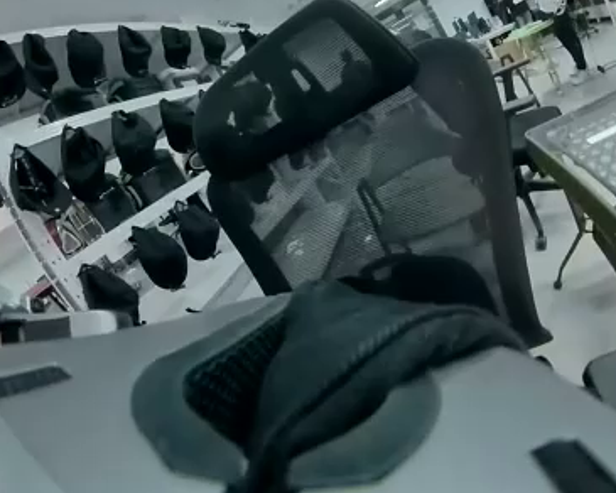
Find the depth of the point at (178, 215). Use mm. Just the number.
Answer: 907
Check whether the distance from the camera to the point at (493, 296) exceeds 900 millimeters. (Y/N)
Answer: N.
Find which of the point at (390, 63) and the point at (80, 286) lies farther from the camera.
Answer: point at (80, 286)
Who's closer to the camera, the point at (174, 63) or the point at (103, 296)?
Answer: point at (103, 296)
What's the camera depth reading for the point at (129, 137)? Use mm. Just the number.
Answer: 728
Determine the distance from the point at (390, 63) to the point at (80, 286). Use mm. Just the number.
Answer: 955
Kindly provide the distance between the point at (493, 296) and the point at (178, 215). Use mm. Just the number.
Answer: 971
